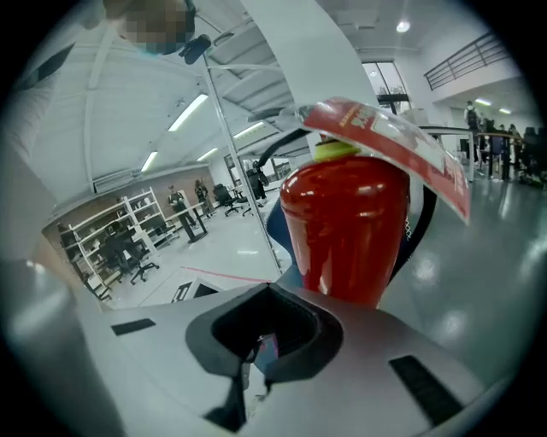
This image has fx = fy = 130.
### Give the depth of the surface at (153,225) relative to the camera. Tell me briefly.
The surface at (153,225) sits 3905 mm from the camera.

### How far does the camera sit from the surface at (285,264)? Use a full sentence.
From the lens, the surface at (285,264) is about 1020 mm away.

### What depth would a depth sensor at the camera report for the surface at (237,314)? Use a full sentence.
Seen from the camera, the surface at (237,314) lies at a depth of 69 mm.

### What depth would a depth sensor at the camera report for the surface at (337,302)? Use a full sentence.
In camera coordinates, the surface at (337,302) has a depth of 71 mm.

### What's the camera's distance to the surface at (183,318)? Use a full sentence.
The camera's distance to the surface at (183,318) comes out to 53 mm.

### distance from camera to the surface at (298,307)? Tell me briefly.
The surface at (298,307) sits 71 mm from the camera.

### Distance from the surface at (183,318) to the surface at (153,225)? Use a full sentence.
The surface at (183,318) lies at a distance from the surface at (153,225) of about 5853 mm.

